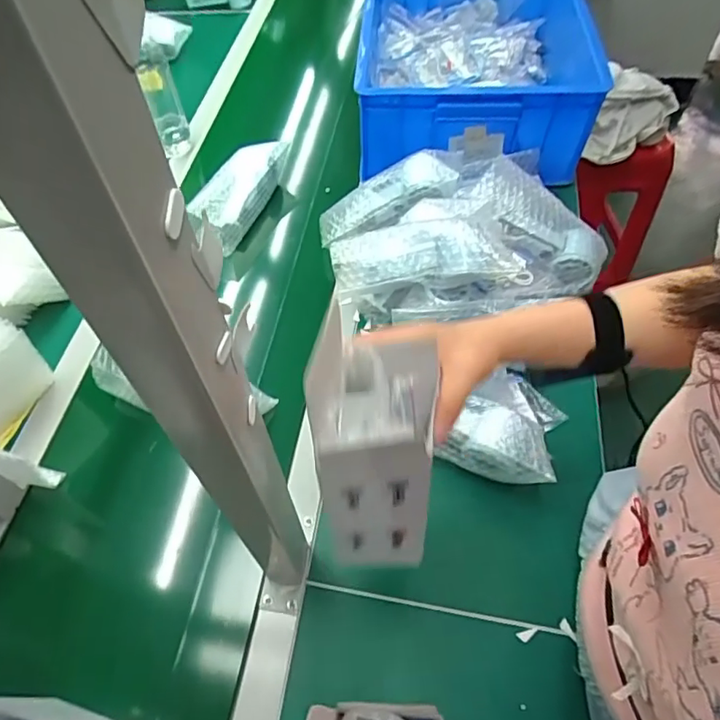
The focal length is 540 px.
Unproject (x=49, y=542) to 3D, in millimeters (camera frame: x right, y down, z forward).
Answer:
(-416, 244, 698)

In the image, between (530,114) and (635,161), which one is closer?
(530,114)

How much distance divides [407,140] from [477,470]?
1.713ft

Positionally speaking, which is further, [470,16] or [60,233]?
[470,16]

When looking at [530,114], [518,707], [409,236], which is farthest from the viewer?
[530,114]

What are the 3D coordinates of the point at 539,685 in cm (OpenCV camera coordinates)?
(15.9, 29.0, 50.2)

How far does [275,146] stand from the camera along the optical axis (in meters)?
0.853

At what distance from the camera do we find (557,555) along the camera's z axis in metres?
0.563

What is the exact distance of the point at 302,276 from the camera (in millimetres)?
771

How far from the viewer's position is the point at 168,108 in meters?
0.900

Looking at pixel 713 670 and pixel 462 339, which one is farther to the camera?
pixel 462 339

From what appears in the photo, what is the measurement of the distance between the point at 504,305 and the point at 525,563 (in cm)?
28.3

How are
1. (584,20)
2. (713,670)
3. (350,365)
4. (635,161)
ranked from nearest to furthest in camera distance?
(713,670) → (350,365) → (584,20) → (635,161)

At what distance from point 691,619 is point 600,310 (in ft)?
0.763

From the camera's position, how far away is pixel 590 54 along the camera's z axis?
947 mm

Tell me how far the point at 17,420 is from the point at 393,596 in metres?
0.499

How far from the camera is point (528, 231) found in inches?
27.70

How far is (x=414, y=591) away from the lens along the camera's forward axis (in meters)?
0.547

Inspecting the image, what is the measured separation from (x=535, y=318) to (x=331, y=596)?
0.338 m

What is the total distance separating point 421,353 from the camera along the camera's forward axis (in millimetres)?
359

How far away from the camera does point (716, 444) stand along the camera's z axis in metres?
0.249

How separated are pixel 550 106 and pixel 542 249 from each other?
20.2 centimetres

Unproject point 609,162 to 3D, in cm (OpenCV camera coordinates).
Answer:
(51.6, -41.2, 117.4)
